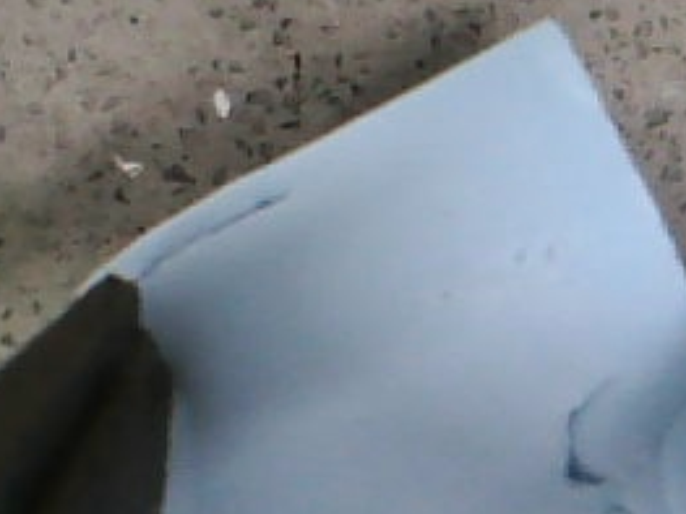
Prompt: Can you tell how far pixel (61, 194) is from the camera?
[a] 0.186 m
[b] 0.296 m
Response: [a] 0.186 m

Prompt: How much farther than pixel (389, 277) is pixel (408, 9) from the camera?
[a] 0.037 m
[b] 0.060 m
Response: [b] 0.060 m

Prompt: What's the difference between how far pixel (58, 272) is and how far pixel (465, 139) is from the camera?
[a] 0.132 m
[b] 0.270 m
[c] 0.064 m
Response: [c] 0.064 m

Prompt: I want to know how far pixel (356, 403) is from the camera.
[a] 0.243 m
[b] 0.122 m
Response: [b] 0.122 m

